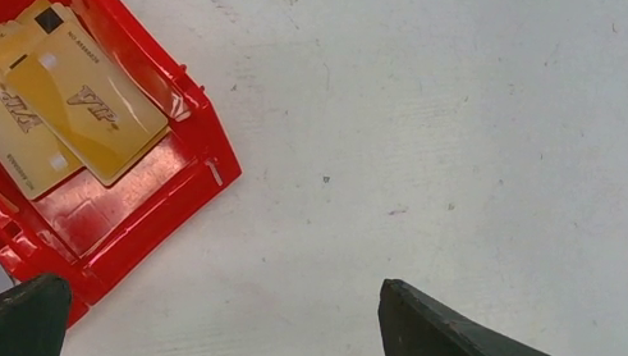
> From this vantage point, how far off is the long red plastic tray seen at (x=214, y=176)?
It's 32.2 cm away.
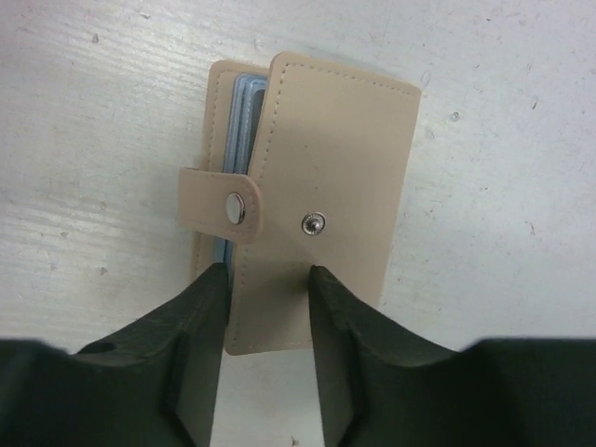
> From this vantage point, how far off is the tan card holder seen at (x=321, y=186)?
It's 13.7 cm away.
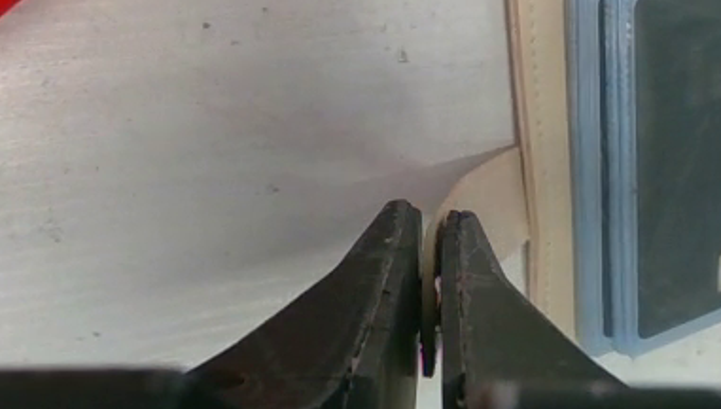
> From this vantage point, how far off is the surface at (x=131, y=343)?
It's 17.5 cm away.
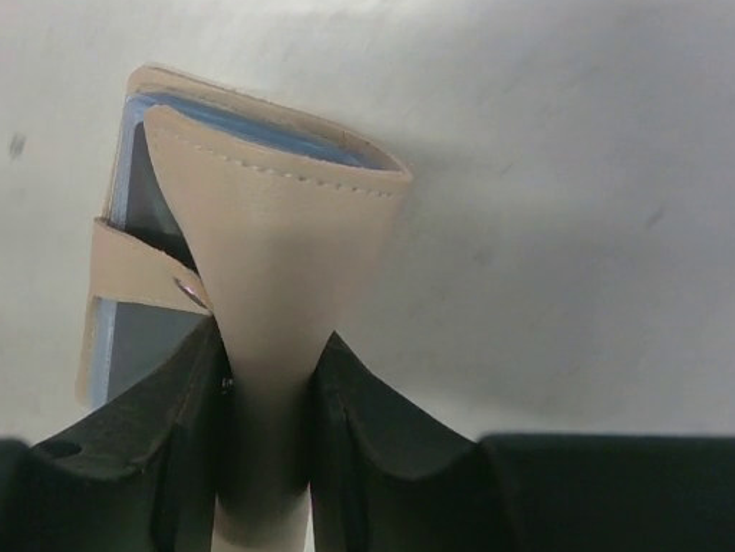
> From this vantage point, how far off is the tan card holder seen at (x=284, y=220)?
It's 12.1 cm away.
